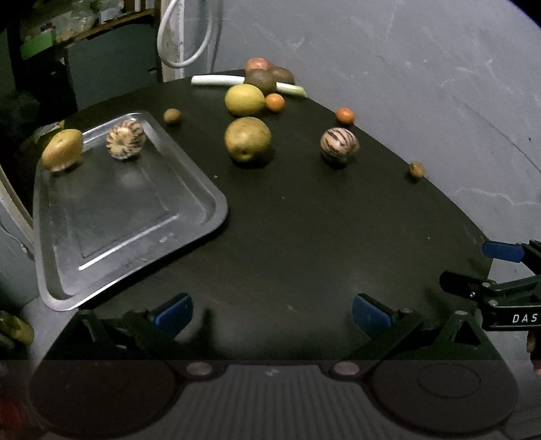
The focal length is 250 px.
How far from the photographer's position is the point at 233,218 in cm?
24.6

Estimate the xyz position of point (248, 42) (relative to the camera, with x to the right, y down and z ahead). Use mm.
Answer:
(-69, -506, 517)

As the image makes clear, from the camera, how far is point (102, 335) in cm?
6.7

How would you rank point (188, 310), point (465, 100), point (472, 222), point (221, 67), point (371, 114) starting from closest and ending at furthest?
point (188, 310)
point (465, 100)
point (472, 222)
point (371, 114)
point (221, 67)

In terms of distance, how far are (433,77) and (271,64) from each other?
1.208ft

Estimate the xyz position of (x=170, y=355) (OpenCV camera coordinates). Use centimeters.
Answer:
(-3.2, 3.7, 6.6)

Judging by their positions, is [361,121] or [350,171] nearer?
[350,171]

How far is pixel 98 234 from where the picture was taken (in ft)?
0.69

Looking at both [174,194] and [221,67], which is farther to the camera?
[221,67]

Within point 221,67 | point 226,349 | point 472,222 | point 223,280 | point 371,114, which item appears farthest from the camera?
point 221,67

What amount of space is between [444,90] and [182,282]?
41.6cm

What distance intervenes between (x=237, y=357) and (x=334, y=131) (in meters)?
0.27

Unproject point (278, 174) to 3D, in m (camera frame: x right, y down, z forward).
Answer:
(0.005, -0.072, 0.296)

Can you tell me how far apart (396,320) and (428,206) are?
0.28 metres

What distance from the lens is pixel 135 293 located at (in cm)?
18.3

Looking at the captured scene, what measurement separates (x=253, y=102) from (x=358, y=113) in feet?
0.65

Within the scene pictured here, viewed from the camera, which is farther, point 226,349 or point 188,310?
point 226,349

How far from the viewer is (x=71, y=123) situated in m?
0.34

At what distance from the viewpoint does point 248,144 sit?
262 mm

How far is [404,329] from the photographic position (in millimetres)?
79

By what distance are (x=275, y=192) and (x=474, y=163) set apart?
30.3cm

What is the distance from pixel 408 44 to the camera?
0.848 feet

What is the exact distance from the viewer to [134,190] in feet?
0.82
